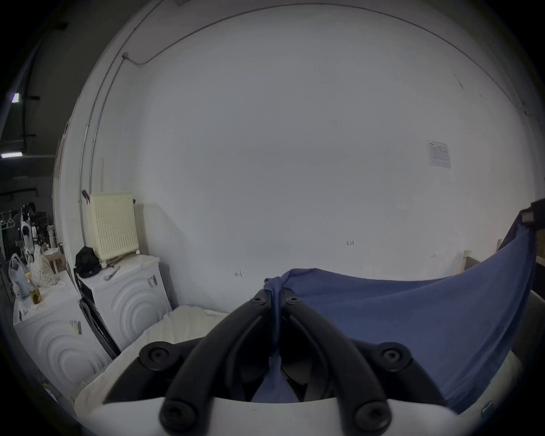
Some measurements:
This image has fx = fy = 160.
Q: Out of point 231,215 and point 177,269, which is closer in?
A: Point 231,215.
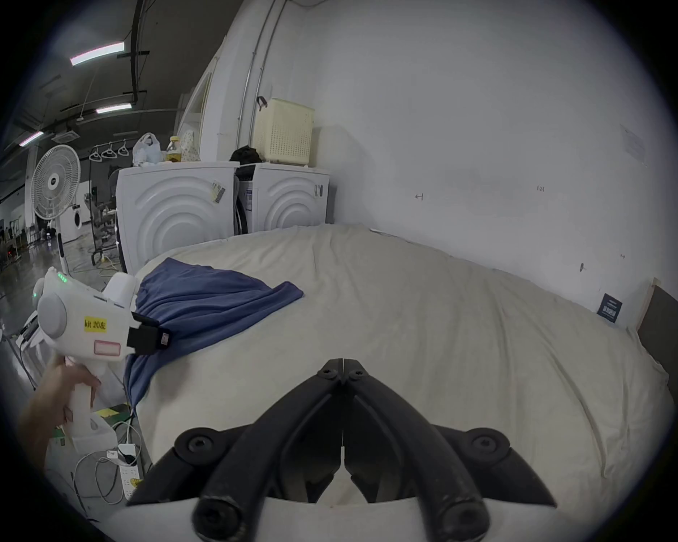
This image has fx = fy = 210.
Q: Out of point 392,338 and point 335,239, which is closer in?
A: Point 392,338.
